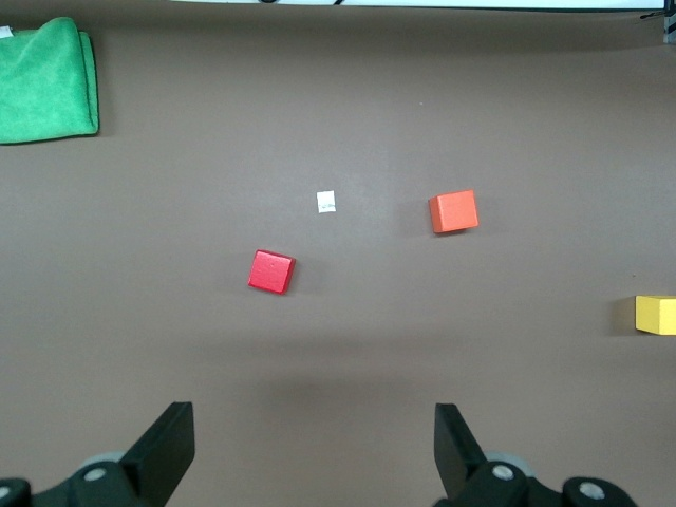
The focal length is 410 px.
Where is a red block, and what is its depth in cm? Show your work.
Pixel: (270, 268)
Edge pixels: (251, 266), (291, 277)
Span in the image = √((291 - 251)² + (277 - 266)²) = 41 px
Actual span ≈ 5.4 cm
Depth = focal length · actual span / span in the image = 410 · 5.4 / 41 = 54.0 cm
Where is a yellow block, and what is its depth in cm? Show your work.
Pixel: (656, 311)
Edge pixels: (655, 296), (655, 333)
Span in the image = 333 - 296 = 37 px
Actual span ≈ 5.2 cm
Depth = focal length · actual span / span in the image = 410 · 5.2 / 37 = 57.6 cm
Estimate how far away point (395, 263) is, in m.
0.590
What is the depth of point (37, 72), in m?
0.561
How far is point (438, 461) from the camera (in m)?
0.145
